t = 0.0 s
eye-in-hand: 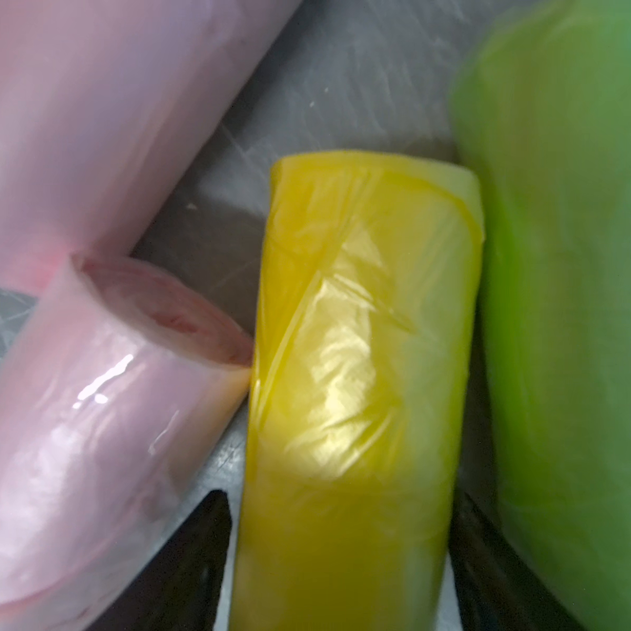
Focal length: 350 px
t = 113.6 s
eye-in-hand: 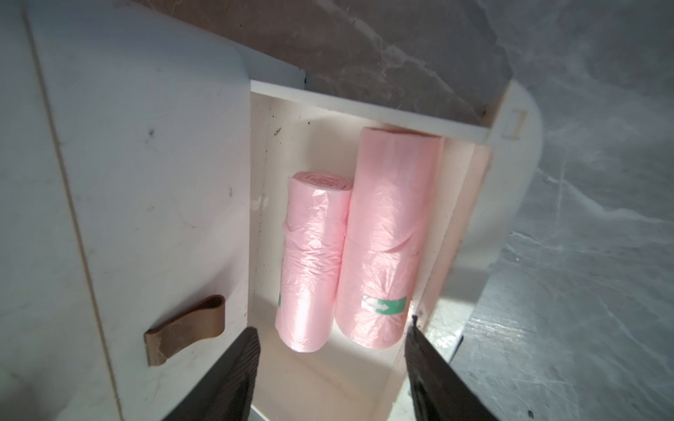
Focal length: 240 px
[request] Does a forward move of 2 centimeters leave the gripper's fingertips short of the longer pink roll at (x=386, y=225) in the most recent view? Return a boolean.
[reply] true
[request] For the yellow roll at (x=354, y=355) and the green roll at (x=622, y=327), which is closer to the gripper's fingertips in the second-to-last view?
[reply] the yellow roll
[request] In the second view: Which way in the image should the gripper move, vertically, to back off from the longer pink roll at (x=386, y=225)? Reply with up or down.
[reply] down
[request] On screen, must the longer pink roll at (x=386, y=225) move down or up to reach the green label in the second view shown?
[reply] down
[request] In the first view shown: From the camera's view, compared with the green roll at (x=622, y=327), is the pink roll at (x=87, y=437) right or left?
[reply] left
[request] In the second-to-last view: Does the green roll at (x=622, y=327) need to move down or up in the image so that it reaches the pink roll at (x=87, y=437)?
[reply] down
